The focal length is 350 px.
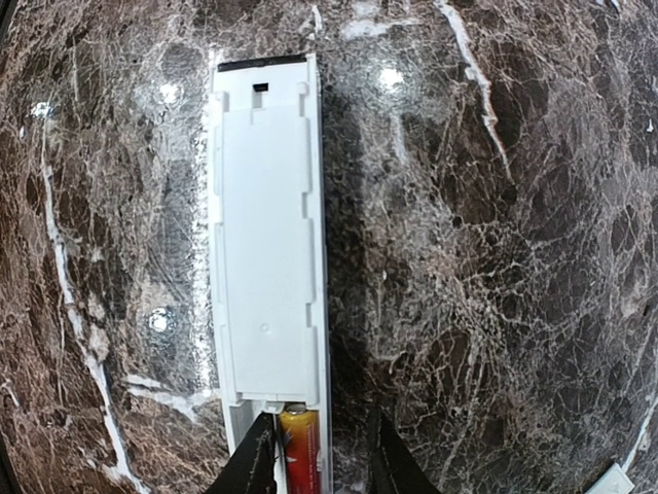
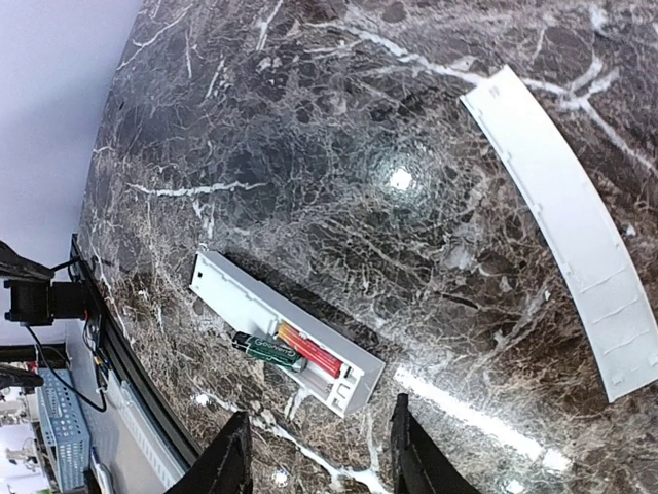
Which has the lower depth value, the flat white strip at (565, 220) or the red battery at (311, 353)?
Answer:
The flat white strip.
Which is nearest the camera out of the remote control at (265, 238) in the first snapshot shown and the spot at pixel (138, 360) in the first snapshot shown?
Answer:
The remote control at (265, 238) in the first snapshot shown.
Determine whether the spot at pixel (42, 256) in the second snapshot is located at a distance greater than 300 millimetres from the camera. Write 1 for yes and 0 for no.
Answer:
1
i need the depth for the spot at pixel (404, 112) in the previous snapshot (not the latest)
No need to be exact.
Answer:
~102 millimetres.
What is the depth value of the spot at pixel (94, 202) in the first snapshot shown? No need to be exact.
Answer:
~113 millimetres.
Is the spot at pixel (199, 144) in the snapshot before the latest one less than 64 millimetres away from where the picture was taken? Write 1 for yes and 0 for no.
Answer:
0
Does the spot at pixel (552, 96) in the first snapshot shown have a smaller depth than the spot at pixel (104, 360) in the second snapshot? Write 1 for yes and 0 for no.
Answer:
1
